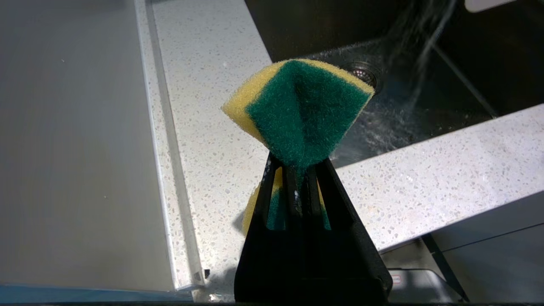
is the camera less than 1 meter away from the point at [393, 120]
(yes/no)
Answer: Yes
Which of these is closer to the viewer: the point at [345, 58] or the point at [161, 31]?
Answer: point at [161, 31]
Which of the point at [226, 62] or the point at [368, 114] is the shorter distance from the camera?
Answer: point at [226, 62]
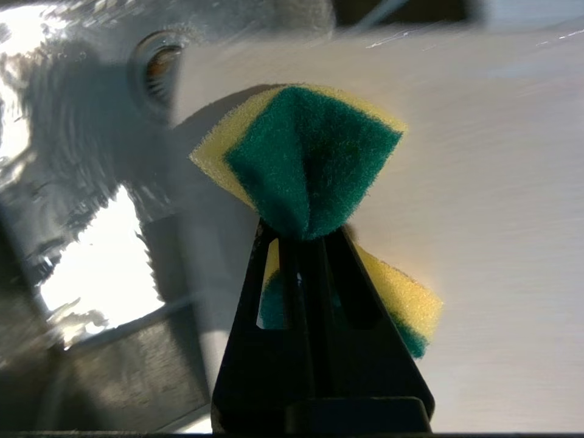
is the camera less than 0.2 meters away from the point at [10, 413]
(yes/no)
Answer: No
Which of these is closer to the viewer: the point at [64, 399] or the point at [181, 336]?
Answer: point at [64, 399]
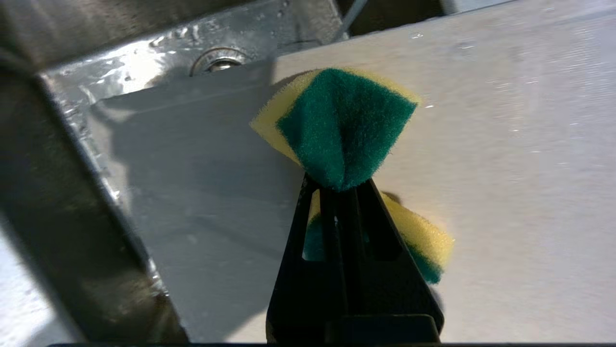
is the camera less than 0.3 meters away from the point at [175, 29]
(yes/no)
Answer: No
Which of these is closer to the viewer: the point at [31, 300] or the point at [338, 27]?
Answer: point at [31, 300]
